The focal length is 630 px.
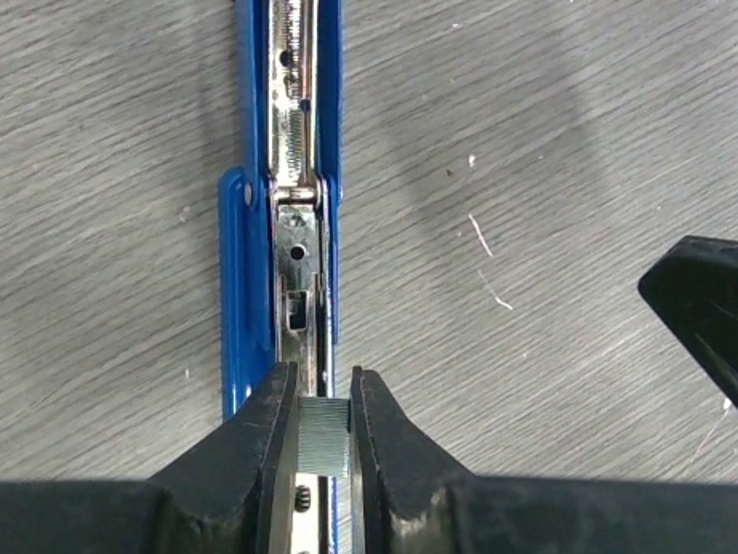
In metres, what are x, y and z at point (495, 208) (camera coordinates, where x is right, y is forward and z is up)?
(0.042, 0.216, 0.023)

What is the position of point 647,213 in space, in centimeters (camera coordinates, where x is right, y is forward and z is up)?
(10.3, 24.0, 2.3)

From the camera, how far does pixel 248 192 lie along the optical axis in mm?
161

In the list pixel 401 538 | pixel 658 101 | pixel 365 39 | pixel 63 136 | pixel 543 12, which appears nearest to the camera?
pixel 401 538

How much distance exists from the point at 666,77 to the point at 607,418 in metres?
0.128

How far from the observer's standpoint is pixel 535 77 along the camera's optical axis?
0.700 ft

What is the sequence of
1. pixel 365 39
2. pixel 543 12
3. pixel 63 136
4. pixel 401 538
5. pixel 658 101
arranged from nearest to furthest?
pixel 401 538
pixel 63 136
pixel 365 39
pixel 543 12
pixel 658 101

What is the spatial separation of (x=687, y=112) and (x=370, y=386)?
18.1cm

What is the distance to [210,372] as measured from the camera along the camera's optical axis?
0.189m

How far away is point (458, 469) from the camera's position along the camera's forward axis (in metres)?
0.086

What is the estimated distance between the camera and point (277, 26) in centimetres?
15.7

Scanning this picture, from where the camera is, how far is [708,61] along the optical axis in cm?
23.8

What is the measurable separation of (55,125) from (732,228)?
0.806 ft

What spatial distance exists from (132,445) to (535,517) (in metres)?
0.176

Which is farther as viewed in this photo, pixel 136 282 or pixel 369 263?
pixel 369 263

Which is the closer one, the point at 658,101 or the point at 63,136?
the point at 63,136

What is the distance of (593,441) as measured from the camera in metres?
0.250

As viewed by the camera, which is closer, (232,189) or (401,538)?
(401,538)

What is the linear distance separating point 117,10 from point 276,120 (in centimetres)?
5.3

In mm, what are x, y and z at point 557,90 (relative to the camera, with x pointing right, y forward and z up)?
(63, 217, 62)

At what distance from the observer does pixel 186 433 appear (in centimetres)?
19.0

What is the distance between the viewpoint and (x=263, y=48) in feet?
0.513

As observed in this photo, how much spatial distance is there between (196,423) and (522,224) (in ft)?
0.418
